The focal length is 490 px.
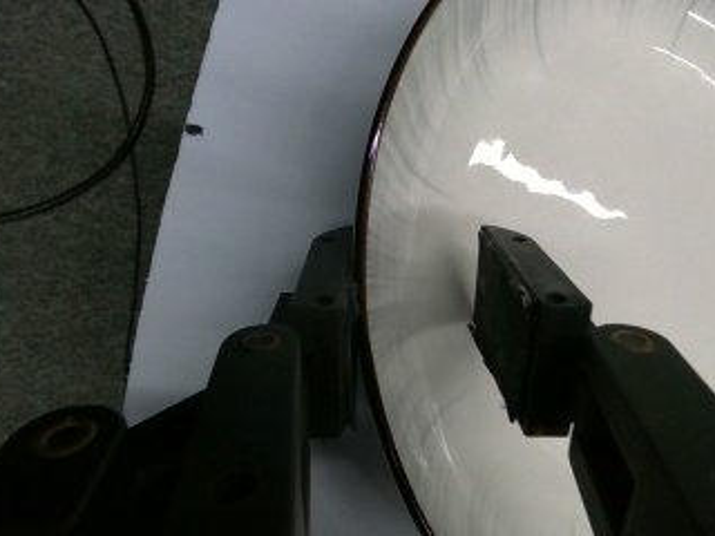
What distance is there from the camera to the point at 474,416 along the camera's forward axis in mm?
105

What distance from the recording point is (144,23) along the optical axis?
2.348 feet

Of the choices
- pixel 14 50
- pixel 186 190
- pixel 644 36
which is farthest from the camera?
pixel 14 50

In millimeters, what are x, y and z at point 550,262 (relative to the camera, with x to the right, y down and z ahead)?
(32, -1, 80)

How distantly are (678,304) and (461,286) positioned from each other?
73 millimetres

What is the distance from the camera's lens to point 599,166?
0.123m

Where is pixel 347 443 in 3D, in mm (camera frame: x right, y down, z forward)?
(-2, 38, 106)

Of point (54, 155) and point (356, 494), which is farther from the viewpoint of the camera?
point (54, 155)

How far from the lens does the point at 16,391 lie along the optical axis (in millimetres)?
657

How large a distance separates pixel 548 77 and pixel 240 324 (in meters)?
0.093

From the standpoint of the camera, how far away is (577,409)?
0.223 ft

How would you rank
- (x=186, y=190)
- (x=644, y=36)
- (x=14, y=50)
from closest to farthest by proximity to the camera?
(x=186, y=190) < (x=644, y=36) < (x=14, y=50)

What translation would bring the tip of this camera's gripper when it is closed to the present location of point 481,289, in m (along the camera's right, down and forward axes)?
(0.007, 0.002, -0.019)

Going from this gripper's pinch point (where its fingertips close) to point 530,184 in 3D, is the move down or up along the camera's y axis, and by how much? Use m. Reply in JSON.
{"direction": "up", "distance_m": 0.023}

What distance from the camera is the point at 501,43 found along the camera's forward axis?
0.108m

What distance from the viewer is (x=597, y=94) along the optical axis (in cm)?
12.1

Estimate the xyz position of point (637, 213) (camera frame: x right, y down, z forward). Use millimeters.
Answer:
(76, -15, 127)

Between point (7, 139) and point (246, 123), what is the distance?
2.376 ft

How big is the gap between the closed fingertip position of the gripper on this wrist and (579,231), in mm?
44

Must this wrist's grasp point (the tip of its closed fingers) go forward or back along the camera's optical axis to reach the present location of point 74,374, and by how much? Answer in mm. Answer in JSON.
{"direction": "forward", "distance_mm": 561}

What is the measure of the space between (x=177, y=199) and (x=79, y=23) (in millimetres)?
761

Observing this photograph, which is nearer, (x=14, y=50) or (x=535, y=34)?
(x=535, y=34)

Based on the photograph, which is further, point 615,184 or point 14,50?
point 14,50

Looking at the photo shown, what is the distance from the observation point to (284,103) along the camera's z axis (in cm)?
10.7

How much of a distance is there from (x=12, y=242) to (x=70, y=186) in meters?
0.102

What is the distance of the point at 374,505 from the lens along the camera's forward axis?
0.350 feet
